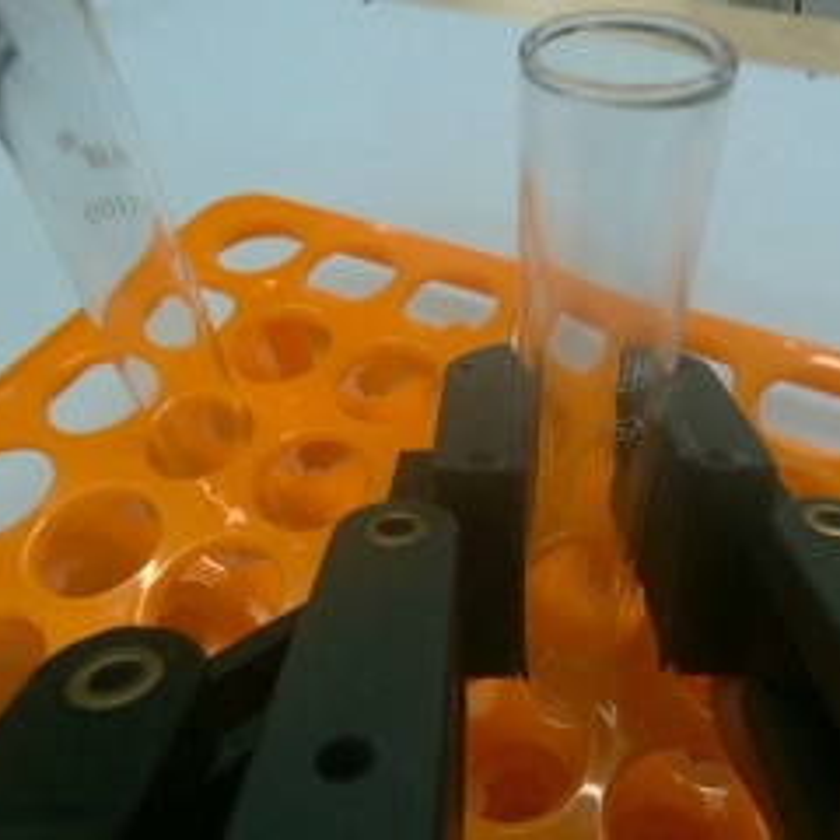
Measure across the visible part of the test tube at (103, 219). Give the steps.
Actual span ≈ 1.5 cm
Opposite edges: (53, 244), (157, 194)
Span in the image = √((157 − 53)² + (244 − 194)²) = 115 px
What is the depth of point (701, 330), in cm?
13.7
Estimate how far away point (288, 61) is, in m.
0.315
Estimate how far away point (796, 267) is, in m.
0.221
